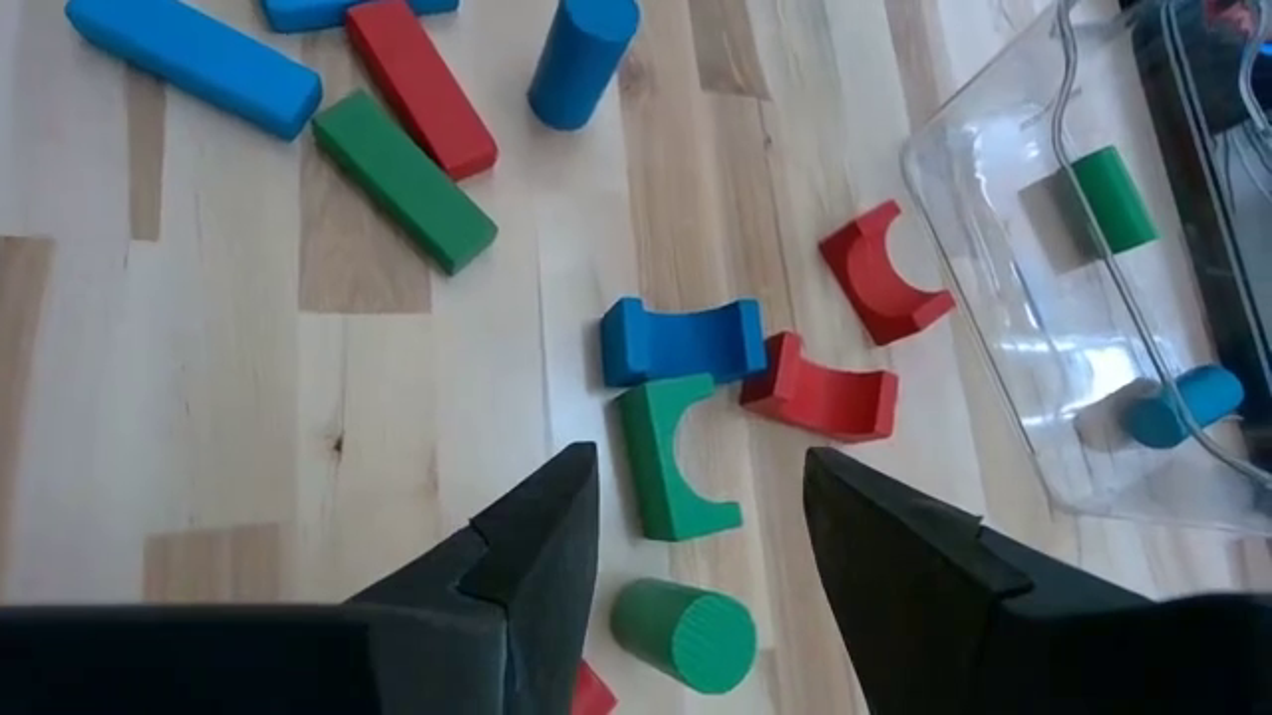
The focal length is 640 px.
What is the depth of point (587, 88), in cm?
26.0
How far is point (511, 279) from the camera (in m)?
0.26
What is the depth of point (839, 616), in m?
0.09
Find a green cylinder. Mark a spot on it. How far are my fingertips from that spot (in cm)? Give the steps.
Where the fingertips would meet: at (714, 469), depth ≈ 10.9 cm
Green cylinder: at (682, 636), depth ≈ 19.4 cm
Ahead = object depth - fingertip depth = 19.4 - 10.9 = 8.5 cm
Right of the fingertips ≈ -0.1 cm
Down from the fingertips ≈ 6.5 cm
Straight-line distance = √(ahead² + right² + down²) = √(8.5² + (-0.1)² + 6.5²) = 10.7 cm
